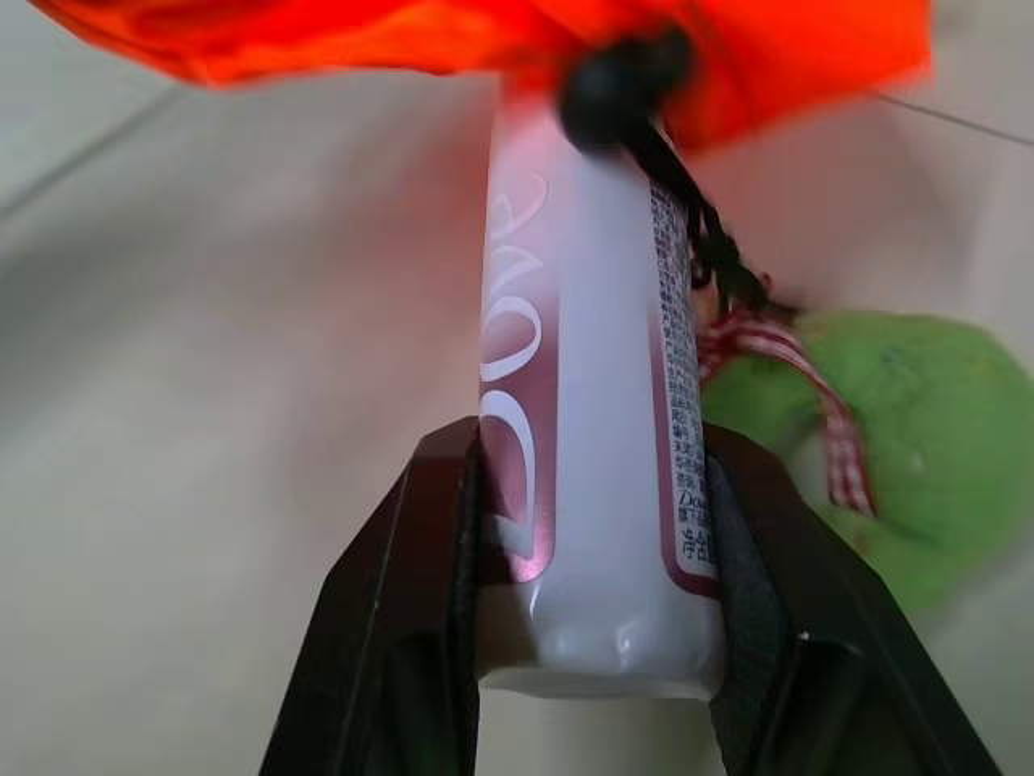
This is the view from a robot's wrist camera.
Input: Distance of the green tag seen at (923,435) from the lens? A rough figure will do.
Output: Roughly 12 cm.
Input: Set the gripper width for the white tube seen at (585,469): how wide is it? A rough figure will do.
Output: Roughly 3 cm.
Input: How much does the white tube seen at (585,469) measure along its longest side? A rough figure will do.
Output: Roughly 7 cm.
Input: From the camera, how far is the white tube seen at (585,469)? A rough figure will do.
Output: Roughly 7 cm.
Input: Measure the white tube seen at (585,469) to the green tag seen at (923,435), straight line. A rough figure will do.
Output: Roughly 8 cm.
